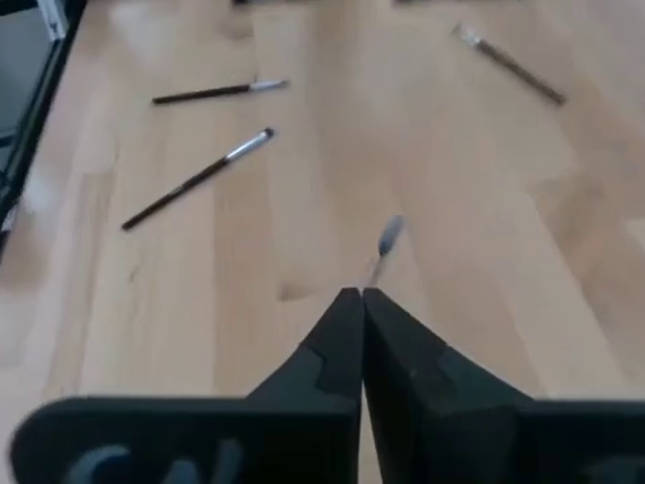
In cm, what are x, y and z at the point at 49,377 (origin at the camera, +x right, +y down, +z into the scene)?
(-18.5, 9.1, 29.3)

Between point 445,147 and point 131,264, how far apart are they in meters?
0.261

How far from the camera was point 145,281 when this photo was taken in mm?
323

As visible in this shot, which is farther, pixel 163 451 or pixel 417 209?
pixel 417 209

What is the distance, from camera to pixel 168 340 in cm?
29.2

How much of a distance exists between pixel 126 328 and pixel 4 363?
0.304 ft

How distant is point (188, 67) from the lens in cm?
46.9

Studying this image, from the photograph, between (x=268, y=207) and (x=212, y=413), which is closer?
(x=212, y=413)

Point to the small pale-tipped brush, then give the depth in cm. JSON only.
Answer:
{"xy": [384, 249], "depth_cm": 30.2}

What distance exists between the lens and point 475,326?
26.2 centimetres

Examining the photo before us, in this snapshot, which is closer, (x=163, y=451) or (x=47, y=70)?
(x=163, y=451)

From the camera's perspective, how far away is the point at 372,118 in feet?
1.231

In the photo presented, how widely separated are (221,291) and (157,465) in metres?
0.277

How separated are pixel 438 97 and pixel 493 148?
0.243ft

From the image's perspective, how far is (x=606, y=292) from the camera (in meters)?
0.260

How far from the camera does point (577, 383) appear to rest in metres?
0.235

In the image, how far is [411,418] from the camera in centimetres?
6.6

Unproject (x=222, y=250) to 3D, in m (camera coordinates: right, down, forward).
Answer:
(-0.075, 0.006, 0.325)
